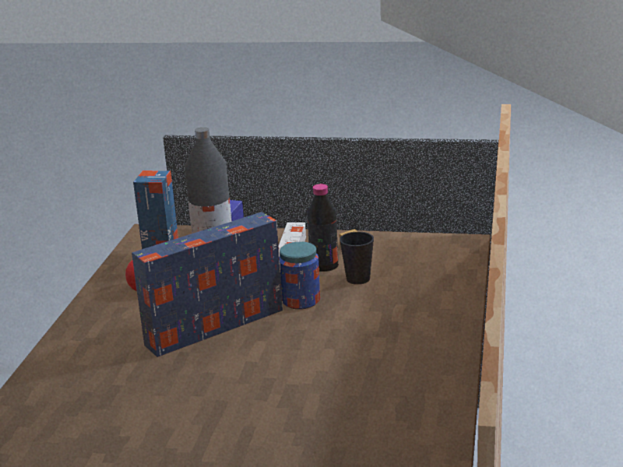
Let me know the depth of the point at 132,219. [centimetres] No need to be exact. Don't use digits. four hundred twenty-five centimetres
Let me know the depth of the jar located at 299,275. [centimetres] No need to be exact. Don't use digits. two hundred six centimetres
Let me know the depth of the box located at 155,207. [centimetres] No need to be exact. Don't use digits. two hundred twenty-six centimetres
